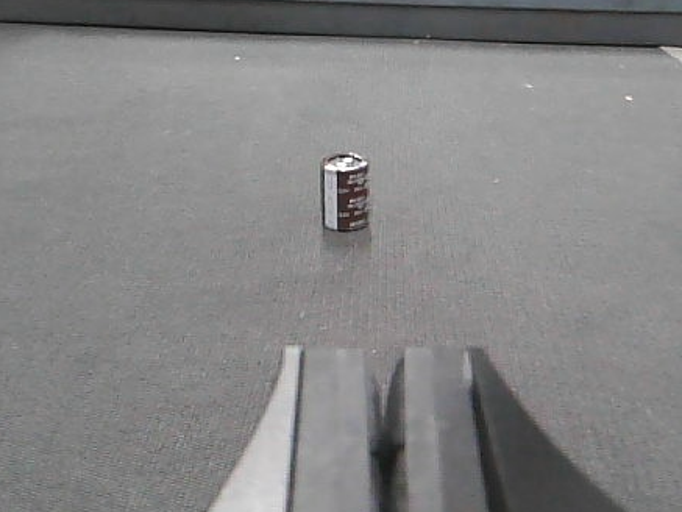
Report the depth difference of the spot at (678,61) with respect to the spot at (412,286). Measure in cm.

39.4

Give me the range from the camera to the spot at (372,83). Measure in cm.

74.4

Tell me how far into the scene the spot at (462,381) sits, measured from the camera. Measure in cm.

10.4

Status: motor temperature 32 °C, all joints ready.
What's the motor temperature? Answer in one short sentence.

The motor temperature is 32 °C.

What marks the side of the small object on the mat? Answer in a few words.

A pale stripe and printed text

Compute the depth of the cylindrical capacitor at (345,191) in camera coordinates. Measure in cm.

46.5

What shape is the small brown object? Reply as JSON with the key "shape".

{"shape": "cylinder"}

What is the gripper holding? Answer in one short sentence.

The gripper isn't holding anything.

